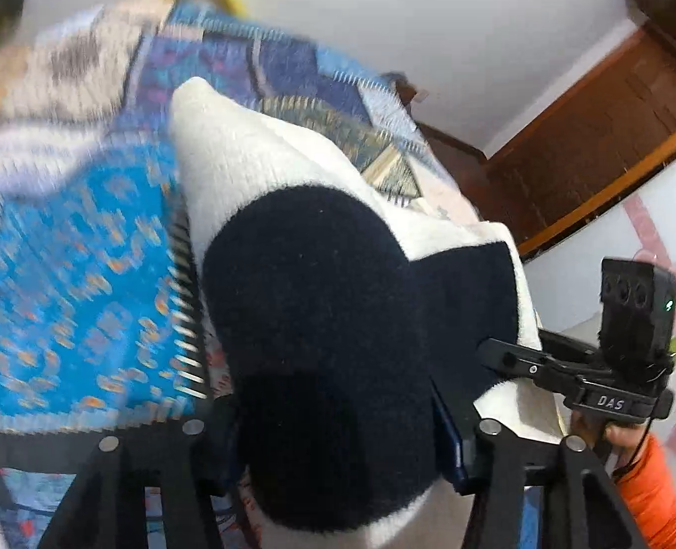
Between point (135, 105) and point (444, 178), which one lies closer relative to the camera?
point (135, 105)

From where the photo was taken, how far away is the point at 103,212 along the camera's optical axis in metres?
0.188

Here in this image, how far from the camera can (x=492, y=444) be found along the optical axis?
0.213 feet

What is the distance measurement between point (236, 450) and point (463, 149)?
237.0cm

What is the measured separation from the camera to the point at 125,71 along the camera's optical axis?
0.282m

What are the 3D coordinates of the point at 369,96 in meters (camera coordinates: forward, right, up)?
(0.518, 0.059, 0.344)

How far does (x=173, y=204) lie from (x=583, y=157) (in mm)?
2154

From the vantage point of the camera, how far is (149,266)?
177mm

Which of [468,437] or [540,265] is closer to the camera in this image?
[468,437]

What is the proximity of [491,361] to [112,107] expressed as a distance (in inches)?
19.65

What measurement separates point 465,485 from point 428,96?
6.298 feet

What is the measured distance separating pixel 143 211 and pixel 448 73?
1797mm

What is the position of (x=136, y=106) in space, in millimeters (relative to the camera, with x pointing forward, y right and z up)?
(287, -259, 220)

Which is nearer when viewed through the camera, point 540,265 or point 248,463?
point 248,463

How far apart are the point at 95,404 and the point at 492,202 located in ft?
7.028

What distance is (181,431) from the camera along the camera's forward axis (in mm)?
70

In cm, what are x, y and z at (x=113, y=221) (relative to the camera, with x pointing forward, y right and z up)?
(18.4, -17.0, 4.2)

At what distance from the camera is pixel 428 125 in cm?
177.4

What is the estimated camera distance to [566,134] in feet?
4.758

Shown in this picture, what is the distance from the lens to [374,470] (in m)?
0.073

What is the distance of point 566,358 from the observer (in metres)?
0.190

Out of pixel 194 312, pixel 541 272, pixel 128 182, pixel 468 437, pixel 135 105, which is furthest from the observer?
pixel 541 272

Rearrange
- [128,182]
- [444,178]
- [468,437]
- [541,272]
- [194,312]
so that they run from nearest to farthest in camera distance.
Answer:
[468,437]
[194,312]
[128,182]
[444,178]
[541,272]
